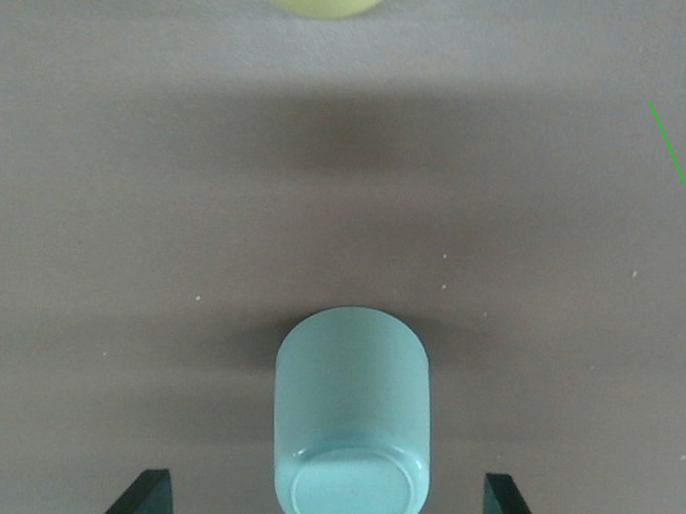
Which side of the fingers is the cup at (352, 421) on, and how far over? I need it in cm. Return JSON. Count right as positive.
{"right_cm": 0.6}
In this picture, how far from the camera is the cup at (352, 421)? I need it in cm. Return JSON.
{"value_cm": 18.8}
